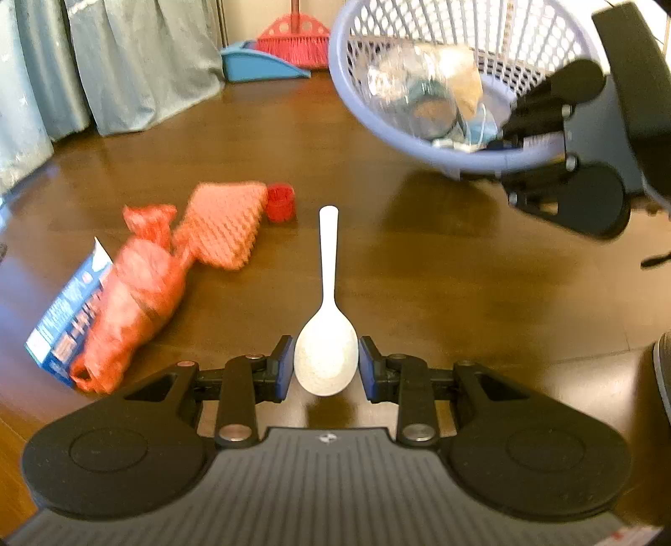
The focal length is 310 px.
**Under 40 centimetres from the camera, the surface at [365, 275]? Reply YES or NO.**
YES

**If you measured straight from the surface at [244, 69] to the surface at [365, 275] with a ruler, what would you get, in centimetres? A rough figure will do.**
74 centimetres

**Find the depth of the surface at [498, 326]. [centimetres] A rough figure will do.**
24 centimetres

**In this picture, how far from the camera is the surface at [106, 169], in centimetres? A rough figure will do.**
47 centimetres

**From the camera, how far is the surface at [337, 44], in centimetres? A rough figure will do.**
22 centimetres

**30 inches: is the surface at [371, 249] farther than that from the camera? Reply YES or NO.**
NO

